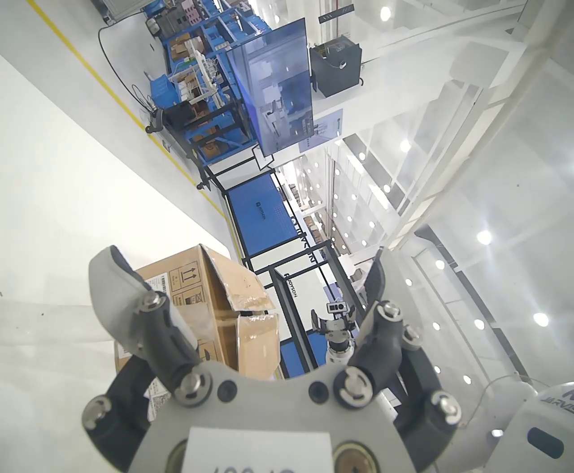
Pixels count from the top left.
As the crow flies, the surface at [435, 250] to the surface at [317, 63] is 4.82 m.
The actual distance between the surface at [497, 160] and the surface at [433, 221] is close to 1.86 m.
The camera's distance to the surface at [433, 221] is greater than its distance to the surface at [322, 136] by 1.52 m.
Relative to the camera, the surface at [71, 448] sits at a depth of 0.18 m.
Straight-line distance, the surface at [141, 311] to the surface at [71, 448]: 0.26 m.
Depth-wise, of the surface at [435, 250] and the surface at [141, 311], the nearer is the surface at [141, 311].
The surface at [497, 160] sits 3.62 m from the camera.
